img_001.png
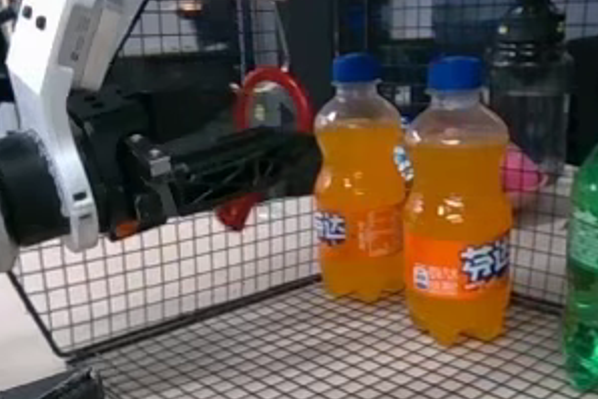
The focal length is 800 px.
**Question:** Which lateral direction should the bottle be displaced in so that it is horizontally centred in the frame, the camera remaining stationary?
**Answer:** Left.

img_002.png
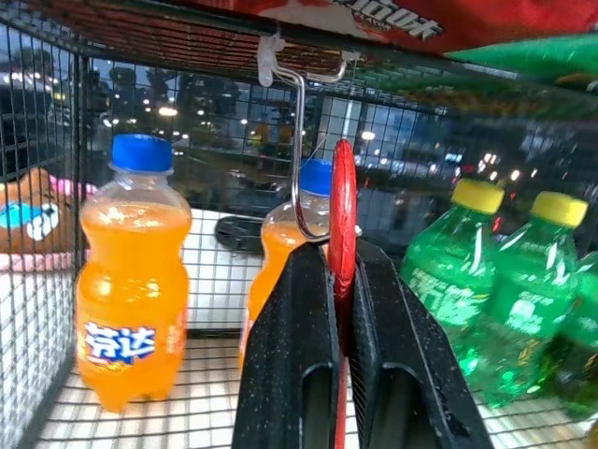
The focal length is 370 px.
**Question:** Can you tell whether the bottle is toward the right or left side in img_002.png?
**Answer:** Left.

